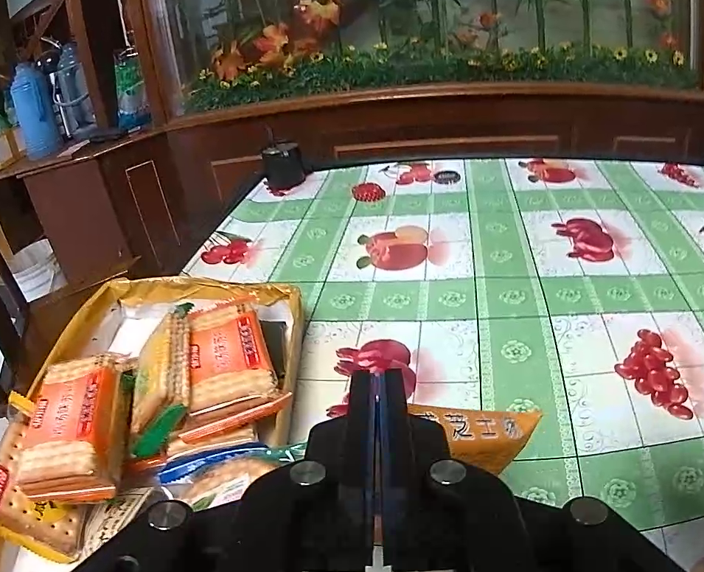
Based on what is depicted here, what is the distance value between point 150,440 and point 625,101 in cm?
140.8

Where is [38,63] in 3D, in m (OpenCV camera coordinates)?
(-1.215, -0.823, 1.278)

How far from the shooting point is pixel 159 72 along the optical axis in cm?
125.3

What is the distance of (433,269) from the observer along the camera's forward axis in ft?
1.414

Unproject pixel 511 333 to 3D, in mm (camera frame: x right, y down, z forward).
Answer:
(125, 38, 341)

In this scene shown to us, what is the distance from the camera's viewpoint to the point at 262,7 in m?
1.145

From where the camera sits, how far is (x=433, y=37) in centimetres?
116.7

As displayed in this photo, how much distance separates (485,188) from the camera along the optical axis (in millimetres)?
565

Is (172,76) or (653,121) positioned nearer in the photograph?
(653,121)

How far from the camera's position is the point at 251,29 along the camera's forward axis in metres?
1.188

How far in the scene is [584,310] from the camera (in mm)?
346

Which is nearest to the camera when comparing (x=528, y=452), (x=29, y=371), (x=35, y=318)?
(x=528, y=452)

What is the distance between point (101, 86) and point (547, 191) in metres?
1.436

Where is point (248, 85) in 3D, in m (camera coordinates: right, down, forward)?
(-0.321, -0.606, 1.271)

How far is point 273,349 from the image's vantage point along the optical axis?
1.048ft

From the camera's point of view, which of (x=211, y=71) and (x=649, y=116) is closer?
(x=649, y=116)

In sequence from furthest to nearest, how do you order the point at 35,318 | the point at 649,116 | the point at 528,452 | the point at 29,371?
the point at 649,116
the point at 35,318
the point at 29,371
the point at 528,452

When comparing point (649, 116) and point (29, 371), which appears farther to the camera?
point (649, 116)

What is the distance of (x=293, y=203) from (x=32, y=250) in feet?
5.474

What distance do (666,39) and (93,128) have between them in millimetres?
1942

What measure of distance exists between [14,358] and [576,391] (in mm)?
1068

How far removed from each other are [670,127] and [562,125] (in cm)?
38.5

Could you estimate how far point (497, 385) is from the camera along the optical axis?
302mm
